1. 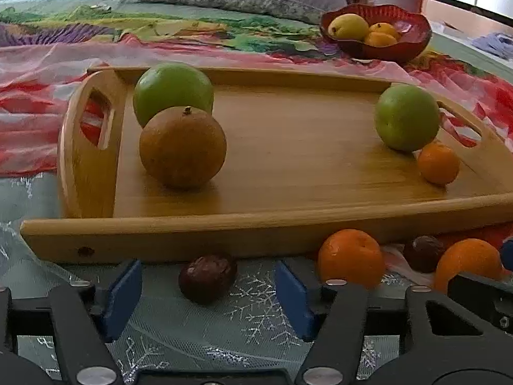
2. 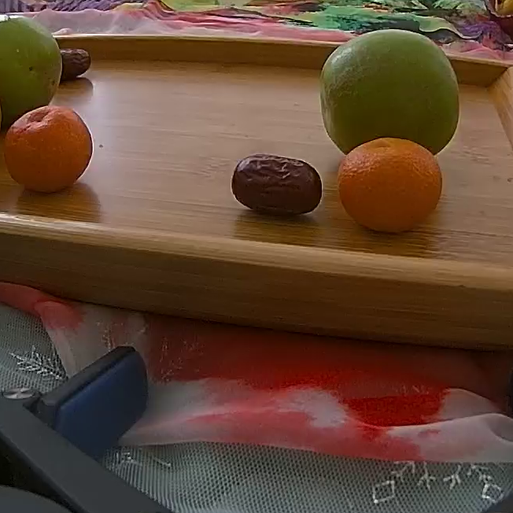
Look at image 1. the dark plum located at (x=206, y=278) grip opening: 2.1 centimeters
